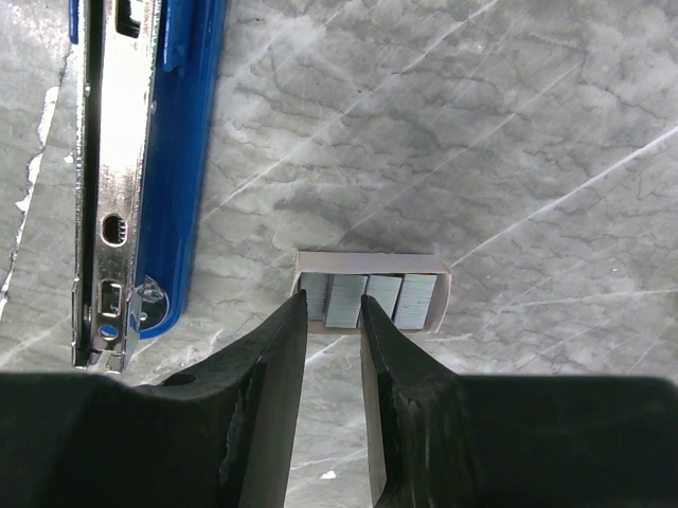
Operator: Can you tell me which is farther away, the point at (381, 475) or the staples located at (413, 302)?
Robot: the staples located at (413, 302)
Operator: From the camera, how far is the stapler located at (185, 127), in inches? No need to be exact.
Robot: 5in
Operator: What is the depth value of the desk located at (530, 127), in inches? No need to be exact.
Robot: 5in
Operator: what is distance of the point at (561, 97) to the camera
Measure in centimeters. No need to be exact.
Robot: 14cm
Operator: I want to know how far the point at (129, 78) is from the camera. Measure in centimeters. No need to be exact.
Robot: 9cm
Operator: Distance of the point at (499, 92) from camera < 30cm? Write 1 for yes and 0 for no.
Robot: 1
